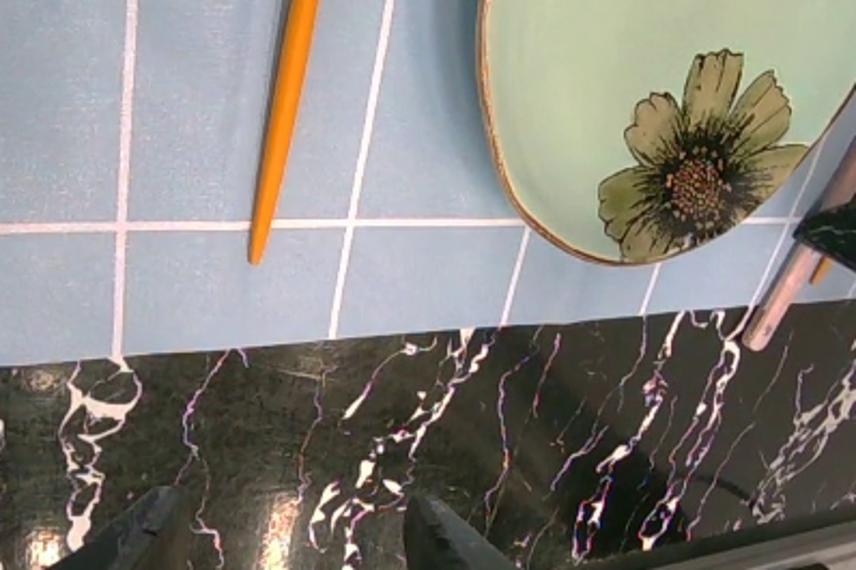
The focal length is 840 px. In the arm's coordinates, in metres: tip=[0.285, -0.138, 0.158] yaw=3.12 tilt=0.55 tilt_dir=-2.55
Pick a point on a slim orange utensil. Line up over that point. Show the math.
Slim orange utensil: pixel (297, 37)
Going straight down, the gripper lands at: (89, 234)
Offset right in the picture ≈ 0.067 m
Offset up in the picture ≈ 0.054 m
Picture right, in the arm's axes = (cos(yaw), sin(yaw)) = (cos(3.12), sin(3.12)) = (-1.000, 0.022)
Picture up, in the arm's axes = (-sin(yaw), cos(yaw)) = (-0.022, -1.000)
Move = offset right * picture right + offset up * picture up = 0.067 * (-1.000, 0.022) + 0.054 * (-0.022, -1.000) = (-0.068, -0.053) m
New position = tip + move = (0.285, -0.138) + (-0.068, -0.053) = (0.217, -0.191) m
Length of the move = sqrt((-0.068)^2 + (-0.053)^2) = 0.086 m
Lined up before the move (within 0.02 m)? 0.086 >= 0.02, so no
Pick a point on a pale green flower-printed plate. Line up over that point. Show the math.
Pale green flower-printed plate: pixel (680, 26)
Going straight down, the gripper lands at: (89, 234)
Offset right in the picture ≈ 0.223 m
Offset up in the picture ≈ 0.051 m
Picture right, in the arm's axes = (cos(yaw), sin(yaw)) = (cos(3.12), sin(3.12)) = (-1.000, 0.022)
Picture up, in the arm's axes = (-sin(yaw), cos(yaw)) = (-0.022, -1.000)
Move = offset right * picture right + offset up * picture up = 0.223 * (-1.000, 0.022) + 0.051 * (-0.022, -1.000) = (-0.224, -0.046) m
New position = tip + move = (0.285, -0.138) + (-0.224, -0.046) = (0.061, -0.184) m
Length of the move = sqrt((-0.224)^2 + (-0.046)^2) = 0.229 m
Lined up before the move (within 0.02 m)? 0.229 >= 0.02, so no
